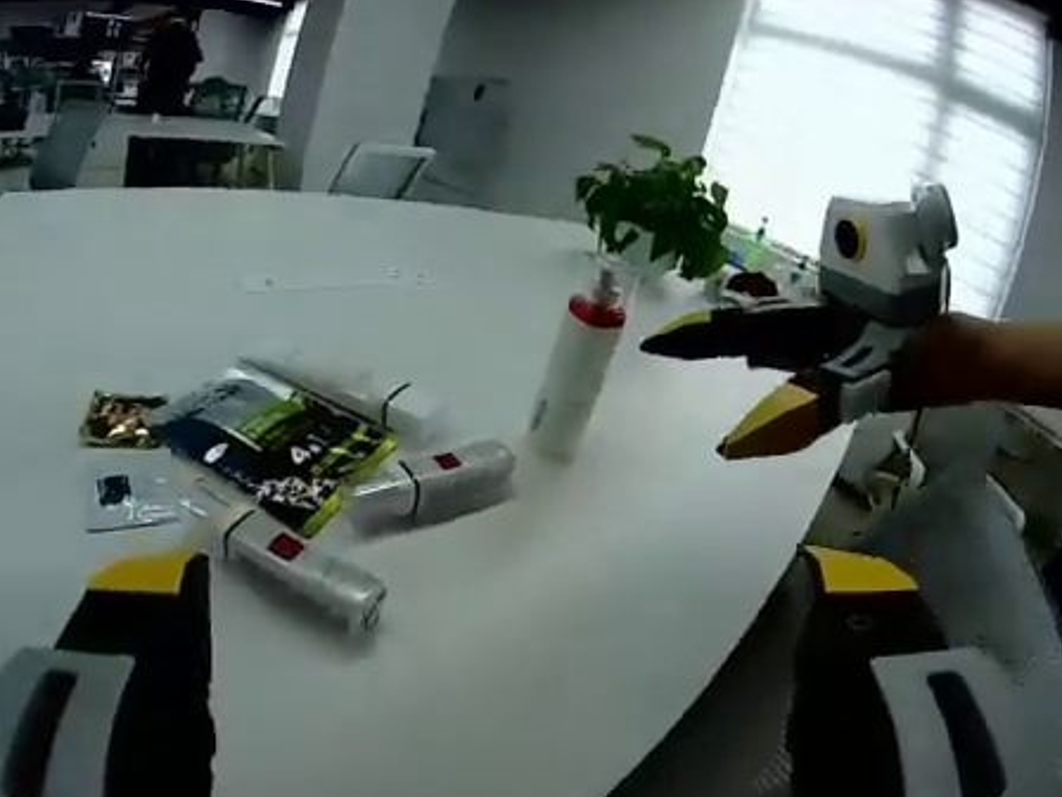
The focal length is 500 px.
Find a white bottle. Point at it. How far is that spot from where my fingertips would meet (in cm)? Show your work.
Where the fingertips would meet: at (495, 526), depth ≈ 12.4 cm
White bottle: at (577, 371), depth ≈ 38.0 cm
Ahead = object depth − fingertip depth = 38.0 − 12.4 = 25.6 cm
Right of the fingertips ≈ 5.8 cm
Down from the fingertips ≈ -2.1 cm
Distance = √(ahead² + right² + down²) = √(25.6² + 5.8² + (-2.1)²) = 26.3 cm
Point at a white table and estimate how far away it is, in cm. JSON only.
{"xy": [91, 276], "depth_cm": 44.9}
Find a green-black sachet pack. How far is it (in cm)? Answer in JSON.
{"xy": [280, 442], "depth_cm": 32.0}
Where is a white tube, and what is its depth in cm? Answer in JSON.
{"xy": [340, 394], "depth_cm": 37.8}
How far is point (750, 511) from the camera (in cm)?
39.4
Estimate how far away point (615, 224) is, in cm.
109.6
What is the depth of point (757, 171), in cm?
229.4
